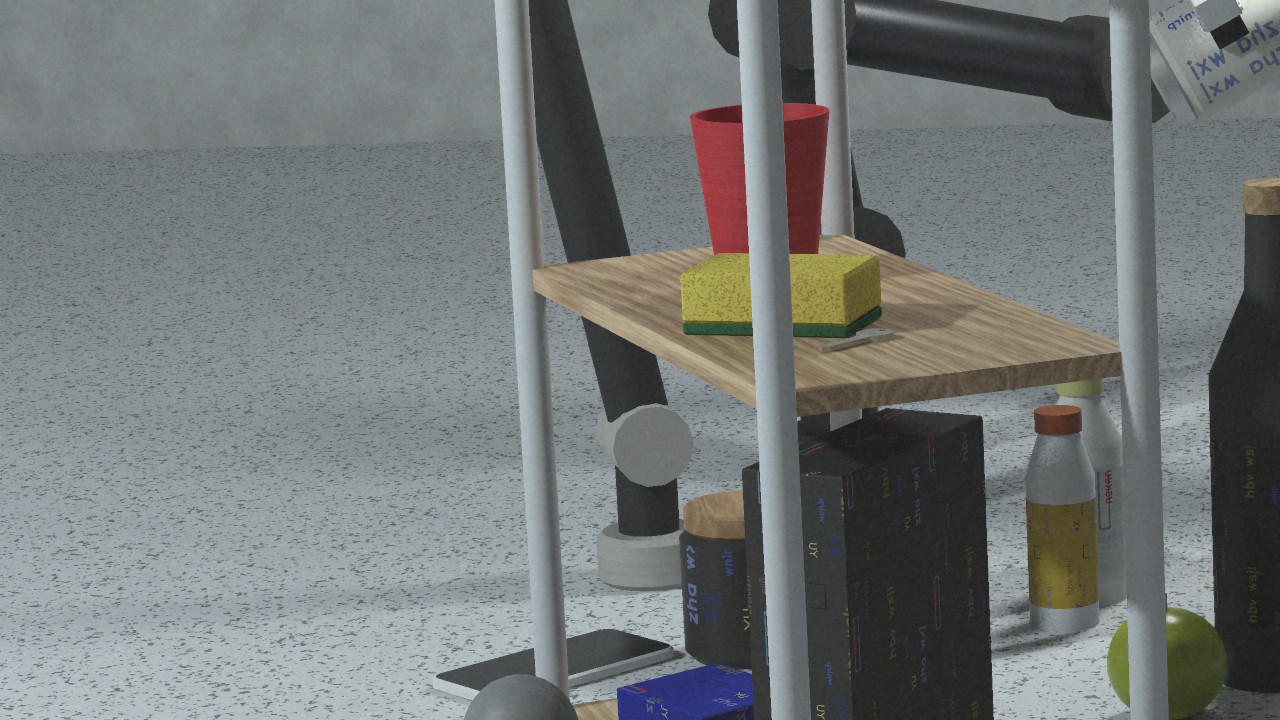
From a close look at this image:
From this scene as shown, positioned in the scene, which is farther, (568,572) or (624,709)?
(568,572)

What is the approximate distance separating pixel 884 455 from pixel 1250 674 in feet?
1.279

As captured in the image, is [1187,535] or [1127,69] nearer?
[1127,69]

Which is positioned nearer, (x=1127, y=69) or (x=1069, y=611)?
(x=1127, y=69)

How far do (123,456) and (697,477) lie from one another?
48.8 centimetres

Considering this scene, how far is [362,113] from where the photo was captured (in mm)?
4776

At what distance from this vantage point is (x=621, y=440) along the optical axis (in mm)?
2631

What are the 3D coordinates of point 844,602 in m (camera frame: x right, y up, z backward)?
(0.106, -0.125, -2.040)

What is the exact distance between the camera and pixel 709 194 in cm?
218.9

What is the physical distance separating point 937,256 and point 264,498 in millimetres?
1043

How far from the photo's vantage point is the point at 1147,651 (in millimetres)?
2000

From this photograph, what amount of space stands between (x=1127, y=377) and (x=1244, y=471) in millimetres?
372

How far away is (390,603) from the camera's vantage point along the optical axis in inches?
104.65

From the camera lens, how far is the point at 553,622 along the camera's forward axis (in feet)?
7.660

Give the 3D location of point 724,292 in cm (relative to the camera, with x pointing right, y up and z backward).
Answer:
(4.4, 3.5, -206.4)

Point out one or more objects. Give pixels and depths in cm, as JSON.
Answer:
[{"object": "phone", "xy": [583, 662], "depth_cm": 246.1}, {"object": "sponge", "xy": [817, 295], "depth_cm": 204.6}]

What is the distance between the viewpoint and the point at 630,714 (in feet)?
7.500

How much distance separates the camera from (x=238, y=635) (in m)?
2.599
